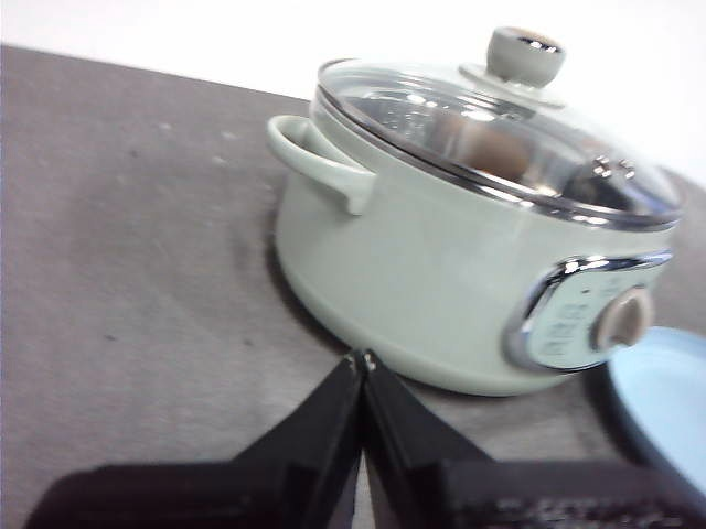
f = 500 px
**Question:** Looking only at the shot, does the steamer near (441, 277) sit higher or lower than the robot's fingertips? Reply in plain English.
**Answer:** In the shot, the steamer near (441, 277) appears higher than the robot's fingertips.

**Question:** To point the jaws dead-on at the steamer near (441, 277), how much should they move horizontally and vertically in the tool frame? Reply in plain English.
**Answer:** Go 40 millimetres right and 21 millimetres down.

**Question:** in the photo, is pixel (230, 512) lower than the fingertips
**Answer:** Yes.

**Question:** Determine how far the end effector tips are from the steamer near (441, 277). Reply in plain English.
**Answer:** Something like 124 millimetres.

